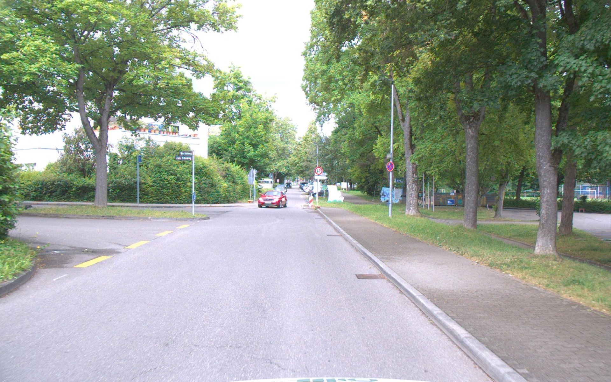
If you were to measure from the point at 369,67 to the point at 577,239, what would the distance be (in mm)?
16523

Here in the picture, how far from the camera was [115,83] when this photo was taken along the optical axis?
23.6 metres

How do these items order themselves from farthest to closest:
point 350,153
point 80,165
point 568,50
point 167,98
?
point 350,153, point 80,165, point 167,98, point 568,50

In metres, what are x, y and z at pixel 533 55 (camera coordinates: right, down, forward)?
(4.23, -2.39, 9.72)

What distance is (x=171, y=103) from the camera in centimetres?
2516

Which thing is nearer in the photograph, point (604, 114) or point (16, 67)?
point (604, 114)

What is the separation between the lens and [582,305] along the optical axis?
6322 mm

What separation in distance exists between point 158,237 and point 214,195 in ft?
79.8

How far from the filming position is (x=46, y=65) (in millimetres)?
18166

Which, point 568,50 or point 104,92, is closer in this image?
point 568,50

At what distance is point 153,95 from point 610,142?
21622mm

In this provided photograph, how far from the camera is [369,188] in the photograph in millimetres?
77022

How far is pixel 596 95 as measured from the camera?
332 inches

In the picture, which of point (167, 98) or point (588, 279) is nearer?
point (588, 279)

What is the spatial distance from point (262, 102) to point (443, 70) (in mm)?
56510

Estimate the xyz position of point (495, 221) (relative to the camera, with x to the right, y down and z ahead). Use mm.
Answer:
(12410, 2158, 34485)

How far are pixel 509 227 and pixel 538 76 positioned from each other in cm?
2011

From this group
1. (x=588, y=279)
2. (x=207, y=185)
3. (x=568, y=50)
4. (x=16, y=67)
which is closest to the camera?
(x=588, y=279)

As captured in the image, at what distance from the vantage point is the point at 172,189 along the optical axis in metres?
35.6

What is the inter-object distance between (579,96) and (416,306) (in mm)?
6132

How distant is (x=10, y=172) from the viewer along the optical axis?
9.72m

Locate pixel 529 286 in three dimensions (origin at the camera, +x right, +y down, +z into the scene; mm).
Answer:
(3254, 1399, 7654)

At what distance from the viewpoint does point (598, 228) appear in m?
29.9
